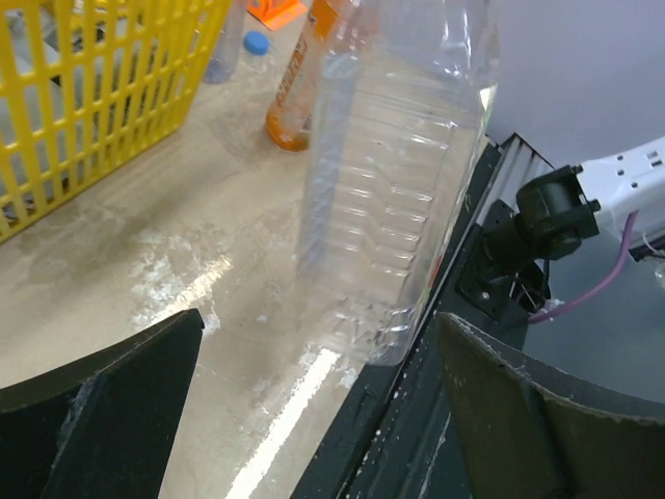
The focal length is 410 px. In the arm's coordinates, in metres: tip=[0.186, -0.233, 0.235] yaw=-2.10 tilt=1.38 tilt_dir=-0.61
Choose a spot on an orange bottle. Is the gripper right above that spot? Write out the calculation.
Orange bottle: at (289, 111)
Spot straight below the gripper: (215, 410)
Error right in the image ≈ 0.024 m
Error up in the image ≈ 0.294 m
Image right, in the arm's axes = (cos(yaw), sin(yaw)) = (cos(-2.10), sin(-2.10)) = (-0.505, -0.863)
Image up, in the arm's axes = (-sin(yaw), cos(yaw)) = (0.863, -0.505)
Move = error right · image right + error up · image up = 0.024 · (-0.505, -0.863) + 0.294 · (0.863, -0.505) = (0.242, -0.169) m
New position = tip + move = (0.186, -0.233) + (0.242, -0.169) = (0.428, -0.402) m
Length of the move = √(0.242² + (-0.169)²) = 0.295 m
Lined up (within 0.02 m)? 0.295 ≥ 0.02, so no
